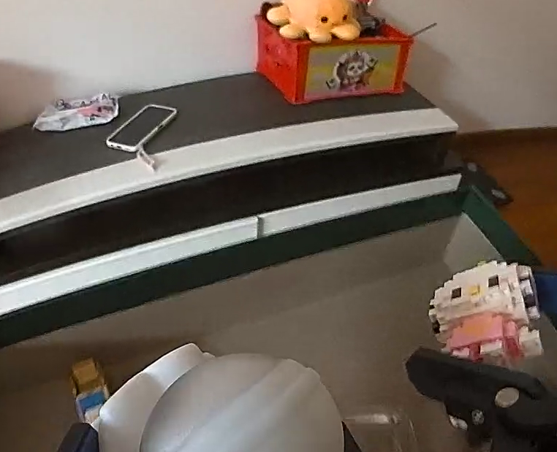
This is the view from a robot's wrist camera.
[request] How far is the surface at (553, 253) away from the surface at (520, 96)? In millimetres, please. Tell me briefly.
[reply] About 690 mm, straight-line.
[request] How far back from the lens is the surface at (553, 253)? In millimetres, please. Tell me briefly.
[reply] Somewhere near 1368 mm.
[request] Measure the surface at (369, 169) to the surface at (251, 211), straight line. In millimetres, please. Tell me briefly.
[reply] Roughly 307 mm in a straight line.
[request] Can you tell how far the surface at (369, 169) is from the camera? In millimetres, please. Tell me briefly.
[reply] I'd estimate 1032 mm.
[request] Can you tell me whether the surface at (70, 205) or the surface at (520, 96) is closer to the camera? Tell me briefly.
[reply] It looks like the surface at (70, 205) is nearer.
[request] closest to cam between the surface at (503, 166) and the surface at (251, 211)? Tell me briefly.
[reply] The surface at (251, 211) is nearer.
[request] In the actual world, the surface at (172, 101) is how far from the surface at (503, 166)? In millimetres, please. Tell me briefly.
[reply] Looks like 1348 mm.
